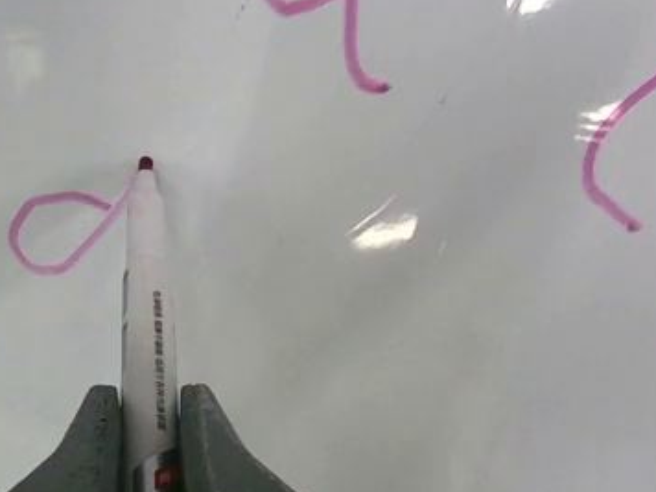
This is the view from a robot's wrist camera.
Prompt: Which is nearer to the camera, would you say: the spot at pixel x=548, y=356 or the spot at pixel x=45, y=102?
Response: spot at pixel x=45, y=102

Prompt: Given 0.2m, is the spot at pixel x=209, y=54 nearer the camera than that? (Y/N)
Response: Y

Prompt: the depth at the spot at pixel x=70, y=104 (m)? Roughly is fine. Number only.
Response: 0.17

